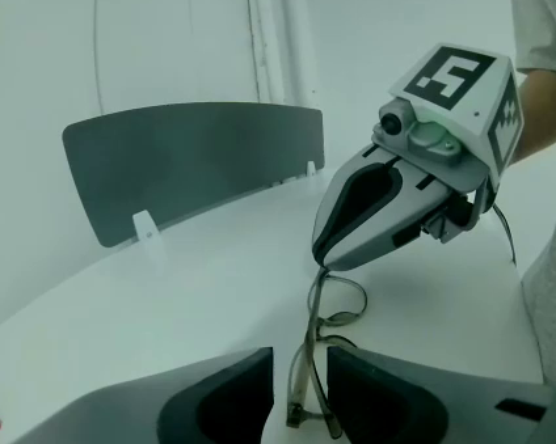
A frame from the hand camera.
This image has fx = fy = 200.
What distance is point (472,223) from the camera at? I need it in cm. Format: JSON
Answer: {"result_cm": 11}
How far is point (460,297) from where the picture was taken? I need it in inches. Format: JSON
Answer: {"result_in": 5}
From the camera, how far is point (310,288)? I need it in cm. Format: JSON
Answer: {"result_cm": 19}
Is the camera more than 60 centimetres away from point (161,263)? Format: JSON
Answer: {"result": false}
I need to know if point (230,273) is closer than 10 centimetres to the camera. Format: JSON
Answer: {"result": false}
